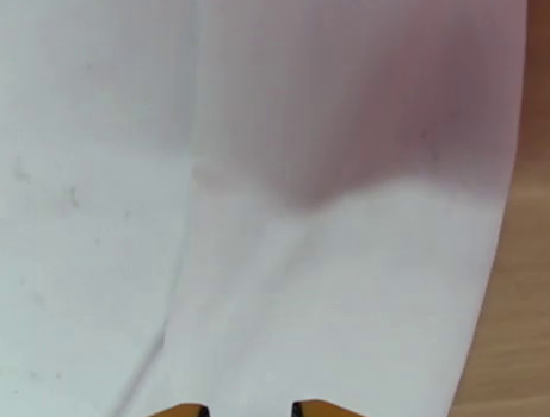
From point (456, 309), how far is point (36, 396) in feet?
0.595

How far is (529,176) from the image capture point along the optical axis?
158mm

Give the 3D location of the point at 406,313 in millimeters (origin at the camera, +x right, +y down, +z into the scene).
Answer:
(47, 38, 174)

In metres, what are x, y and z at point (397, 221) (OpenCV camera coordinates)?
(0.041, 0.004, 0.164)

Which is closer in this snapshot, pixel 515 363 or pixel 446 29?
pixel 446 29

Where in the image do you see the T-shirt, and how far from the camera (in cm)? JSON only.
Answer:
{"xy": [168, 97], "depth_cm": 15.7}

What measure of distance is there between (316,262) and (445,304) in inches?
1.99

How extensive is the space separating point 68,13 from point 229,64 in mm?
59

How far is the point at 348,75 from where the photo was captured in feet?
0.499

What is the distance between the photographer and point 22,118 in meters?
0.161

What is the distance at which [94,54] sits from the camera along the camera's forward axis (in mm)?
153

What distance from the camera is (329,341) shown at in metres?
0.179

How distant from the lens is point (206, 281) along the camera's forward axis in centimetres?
17.4

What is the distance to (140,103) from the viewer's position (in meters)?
0.158

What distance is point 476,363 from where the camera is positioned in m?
0.179

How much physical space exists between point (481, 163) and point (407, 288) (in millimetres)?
50
